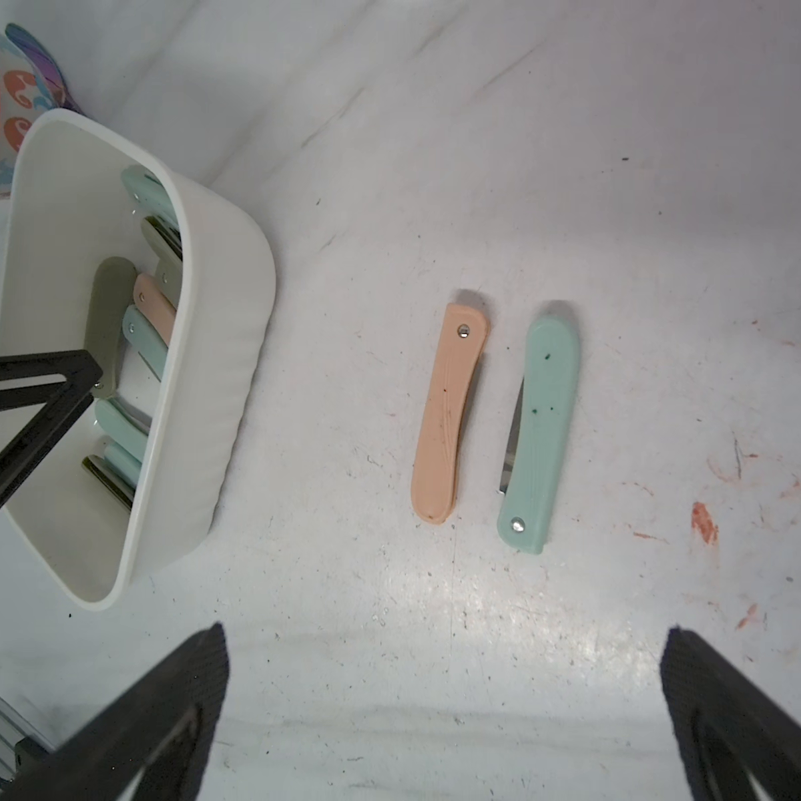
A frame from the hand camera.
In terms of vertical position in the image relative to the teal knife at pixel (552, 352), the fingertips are further down.
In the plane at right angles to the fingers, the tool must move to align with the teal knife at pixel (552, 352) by 44 mm to the right and 21 mm up.
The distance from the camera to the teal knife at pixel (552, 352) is 186 mm.
